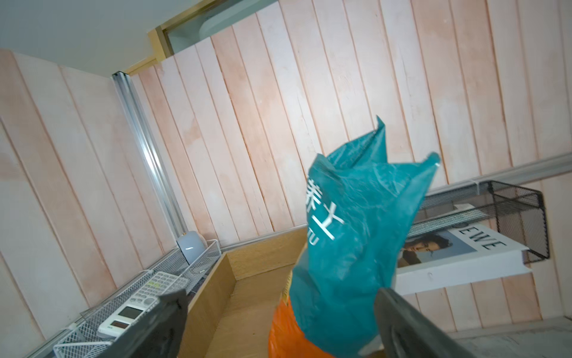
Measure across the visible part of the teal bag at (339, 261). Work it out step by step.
Real span ≈ 20.5 cm
Edge pixels: (311, 341), (384, 138)
Span in the image = √((384 - 311)² + (341 - 138)²) = 216 px
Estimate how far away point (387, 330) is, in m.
0.084
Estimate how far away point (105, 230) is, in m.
0.462
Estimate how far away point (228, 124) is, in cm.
58.1
